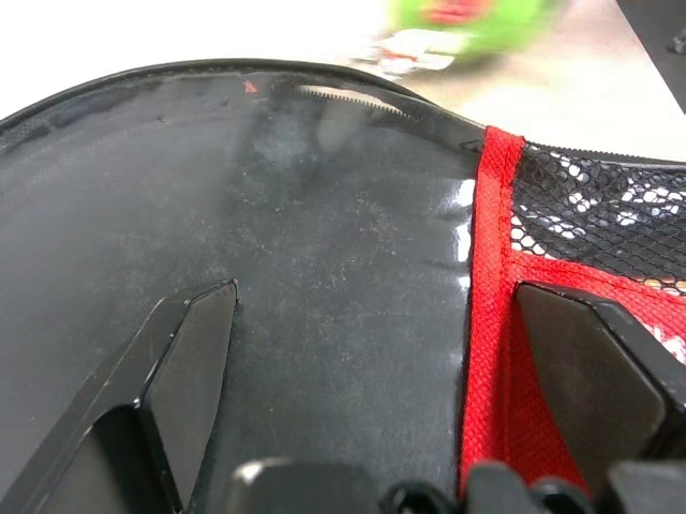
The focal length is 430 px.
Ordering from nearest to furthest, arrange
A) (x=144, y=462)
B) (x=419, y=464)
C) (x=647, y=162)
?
1. (x=144, y=462)
2. (x=419, y=464)
3. (x=647, y=162)

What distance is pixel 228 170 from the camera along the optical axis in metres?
0.131

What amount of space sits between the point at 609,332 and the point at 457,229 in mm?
52

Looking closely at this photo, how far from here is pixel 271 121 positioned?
0.460 ft

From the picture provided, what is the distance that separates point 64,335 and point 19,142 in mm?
73

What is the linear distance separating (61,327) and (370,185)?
9.1 centimetres

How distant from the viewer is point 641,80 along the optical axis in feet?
0.634

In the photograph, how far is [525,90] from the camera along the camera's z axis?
18.4 centimetres

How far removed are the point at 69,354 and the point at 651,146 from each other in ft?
0.695

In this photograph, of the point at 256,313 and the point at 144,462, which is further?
the point at 256,313

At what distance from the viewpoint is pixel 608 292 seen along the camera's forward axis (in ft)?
0.332

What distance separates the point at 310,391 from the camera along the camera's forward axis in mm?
96

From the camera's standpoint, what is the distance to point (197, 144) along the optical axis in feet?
0.452

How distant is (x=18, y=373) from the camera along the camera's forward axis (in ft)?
0.329

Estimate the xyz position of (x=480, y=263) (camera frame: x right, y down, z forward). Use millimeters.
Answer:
(35, 1, 108)

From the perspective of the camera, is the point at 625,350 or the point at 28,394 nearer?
the point at 625,350

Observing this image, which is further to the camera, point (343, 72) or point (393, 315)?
point (343, 72)

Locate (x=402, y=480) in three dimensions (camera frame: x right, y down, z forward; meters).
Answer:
(0.012, 0.046, 0.086)

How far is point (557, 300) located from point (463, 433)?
3.4cm

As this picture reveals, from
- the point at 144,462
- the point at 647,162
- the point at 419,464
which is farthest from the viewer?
the point at 647,162

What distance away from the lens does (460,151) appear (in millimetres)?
129

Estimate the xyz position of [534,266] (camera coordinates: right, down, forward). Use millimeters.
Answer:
(48, 2, 107)

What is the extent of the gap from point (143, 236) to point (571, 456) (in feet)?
0.379
